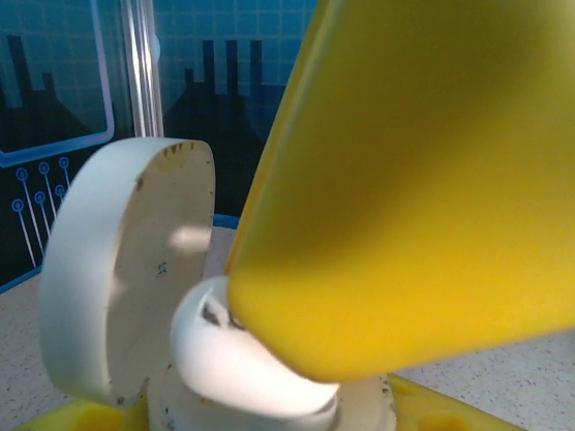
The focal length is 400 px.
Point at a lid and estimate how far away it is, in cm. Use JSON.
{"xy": [88, 302], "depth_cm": 4.4}
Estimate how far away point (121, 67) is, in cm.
68.7
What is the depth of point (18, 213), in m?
0.55
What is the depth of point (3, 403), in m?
0.34
